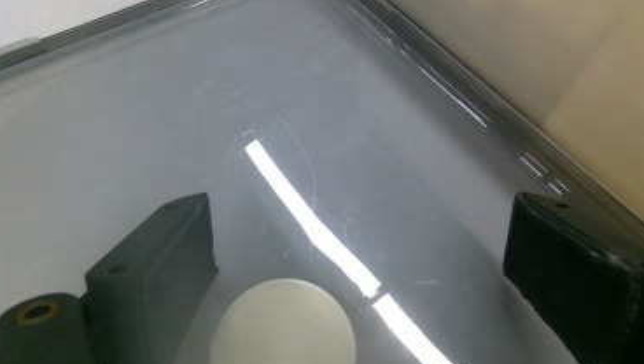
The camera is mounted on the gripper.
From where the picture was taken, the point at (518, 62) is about 0.121 meters away.
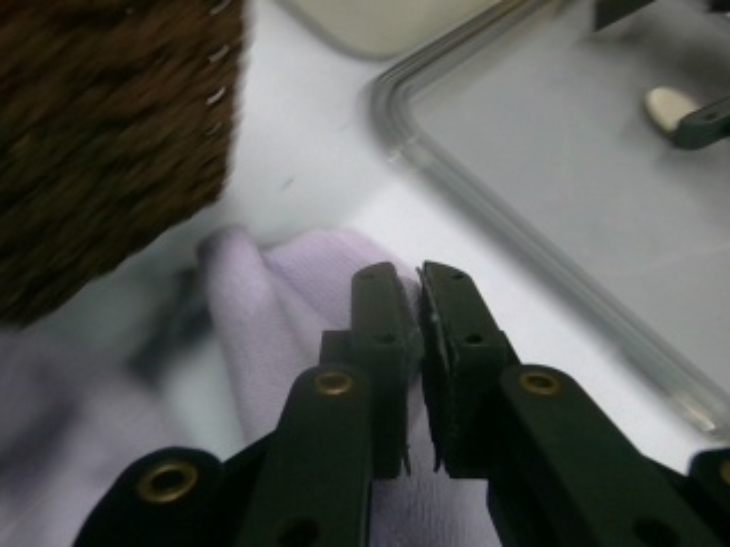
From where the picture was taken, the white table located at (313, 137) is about 0.168 meters away.
